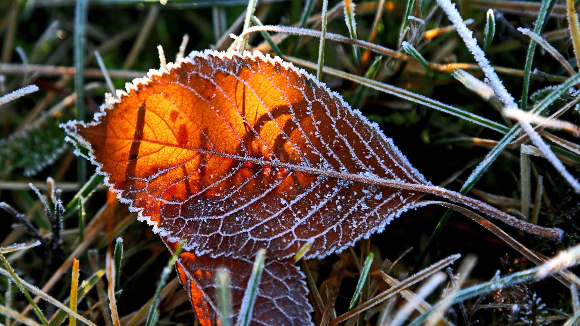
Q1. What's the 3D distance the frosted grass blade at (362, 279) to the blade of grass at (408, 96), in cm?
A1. About 3.7 centimeters

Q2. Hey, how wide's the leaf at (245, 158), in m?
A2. About 0.036 meters

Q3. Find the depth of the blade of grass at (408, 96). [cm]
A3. About 8.5 centimeters

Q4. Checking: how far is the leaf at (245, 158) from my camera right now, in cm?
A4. About 7.6 centimeters

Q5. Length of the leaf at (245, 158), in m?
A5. About 0.064 meters

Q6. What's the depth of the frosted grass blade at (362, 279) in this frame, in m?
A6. About 0.076 meters

